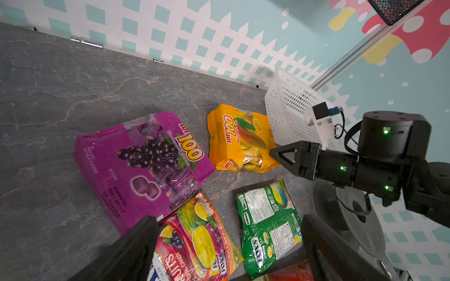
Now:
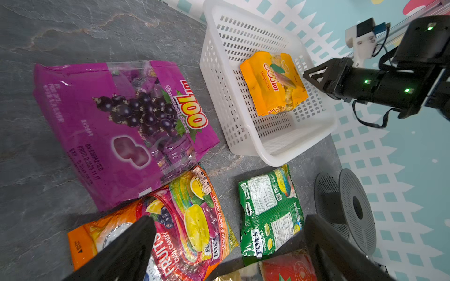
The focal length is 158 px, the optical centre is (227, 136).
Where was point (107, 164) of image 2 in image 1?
[129, 200]
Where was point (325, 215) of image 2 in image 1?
[328, 222]
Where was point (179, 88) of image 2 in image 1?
[178, 131]
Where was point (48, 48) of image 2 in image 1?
[78, 117]
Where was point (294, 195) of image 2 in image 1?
[291, 206]
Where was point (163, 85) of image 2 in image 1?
[165, 130]
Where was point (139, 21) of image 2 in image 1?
[142, 81]
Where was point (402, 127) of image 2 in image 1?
hidden
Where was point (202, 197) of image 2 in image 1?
[205, 219]
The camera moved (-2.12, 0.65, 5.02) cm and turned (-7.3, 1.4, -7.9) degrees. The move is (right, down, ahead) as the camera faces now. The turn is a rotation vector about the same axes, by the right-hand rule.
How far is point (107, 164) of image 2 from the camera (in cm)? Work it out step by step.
Same point in image 1: (129, 200)
Lens distortion: small
With the camera's turn undone = (129, 200) rotated by (7.3, -1.4, 7.9) degrees = (121, 165)
Shift in x = 121 - 107 = 14 px
Pixels from centre = 121 - 227 = -106 px
Depth = (focal length · move right - pixels from centre · move ahead) / shift = (158 · (-2.12) - (-106) · 5.02) / 14 = (-334.96 - (-532.12)) / 14 = 197.16 / 14 = 14.1 cm
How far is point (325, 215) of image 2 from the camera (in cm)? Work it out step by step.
Same point in image 1: (328, 222)
Lens distortion: small, but non-square pixels can throw off triangulation
Depth by eye ≈ 43.5 cm
